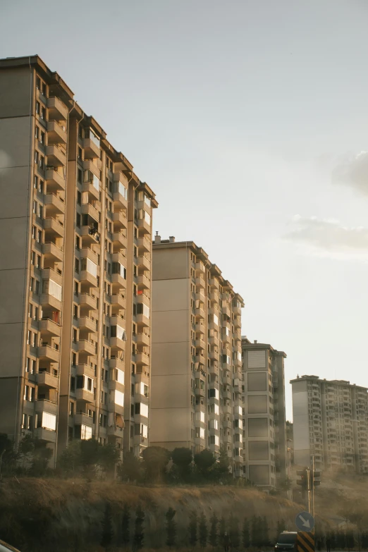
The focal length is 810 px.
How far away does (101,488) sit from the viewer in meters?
55.4

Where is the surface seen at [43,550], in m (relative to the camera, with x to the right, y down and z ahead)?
(-7.04, 13.73, 40.56)

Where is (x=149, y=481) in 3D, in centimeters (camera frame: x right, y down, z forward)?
(-316, 1856, 7331)

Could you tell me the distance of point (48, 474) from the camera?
56156 mm

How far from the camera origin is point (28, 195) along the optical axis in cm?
6322

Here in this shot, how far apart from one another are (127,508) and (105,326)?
25499mm

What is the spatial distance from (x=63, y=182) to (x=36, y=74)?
29.7ft

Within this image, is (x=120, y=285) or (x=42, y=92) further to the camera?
(x=120, y=285)

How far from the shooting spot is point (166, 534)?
185ft

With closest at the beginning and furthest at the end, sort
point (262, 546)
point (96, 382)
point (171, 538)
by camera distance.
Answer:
1. point (171, 538)
2. point (262, 546)
3. point (96, 382)

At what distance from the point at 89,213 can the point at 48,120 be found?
30.0 ft

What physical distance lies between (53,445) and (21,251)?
15335 millimetres

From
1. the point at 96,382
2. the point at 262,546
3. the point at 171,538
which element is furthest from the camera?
the point at 96,382

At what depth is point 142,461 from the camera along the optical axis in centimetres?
7638

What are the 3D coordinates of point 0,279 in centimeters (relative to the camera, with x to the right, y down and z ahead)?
(-1407, 27, 6209)

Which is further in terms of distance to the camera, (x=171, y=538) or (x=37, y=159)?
(x=37, y=159)

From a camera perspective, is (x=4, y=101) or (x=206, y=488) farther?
(x=206, y=488)

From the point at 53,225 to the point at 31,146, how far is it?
21.2 feet

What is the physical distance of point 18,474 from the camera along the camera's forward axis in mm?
51750

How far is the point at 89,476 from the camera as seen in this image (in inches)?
2426

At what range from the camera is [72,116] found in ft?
237

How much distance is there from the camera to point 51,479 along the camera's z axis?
172 feet

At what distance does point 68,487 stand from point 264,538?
17.9 m
